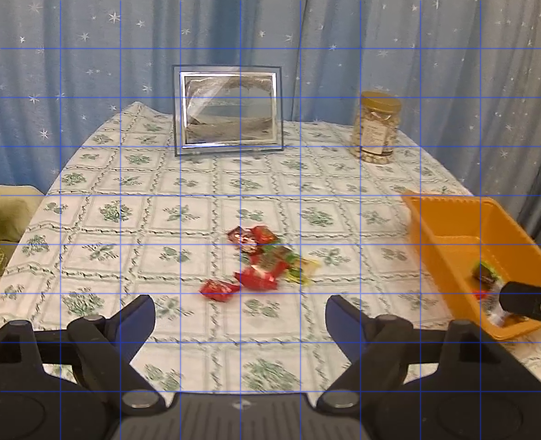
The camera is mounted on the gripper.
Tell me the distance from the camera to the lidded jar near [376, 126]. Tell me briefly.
About 0.671 m.

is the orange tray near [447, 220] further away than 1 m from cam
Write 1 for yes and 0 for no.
0

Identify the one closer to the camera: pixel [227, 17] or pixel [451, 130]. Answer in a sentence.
Pixel [227, 17] is nearer.

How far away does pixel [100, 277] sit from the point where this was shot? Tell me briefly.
0.365 m or so.

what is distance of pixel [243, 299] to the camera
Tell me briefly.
Somewhere near 0.373 m.

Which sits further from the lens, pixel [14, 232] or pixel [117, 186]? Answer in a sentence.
That's pixel [14, 232].

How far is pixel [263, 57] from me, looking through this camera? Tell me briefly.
Close to 0.782 m.

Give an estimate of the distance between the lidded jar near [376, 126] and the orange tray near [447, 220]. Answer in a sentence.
It comes to 0.263 m.

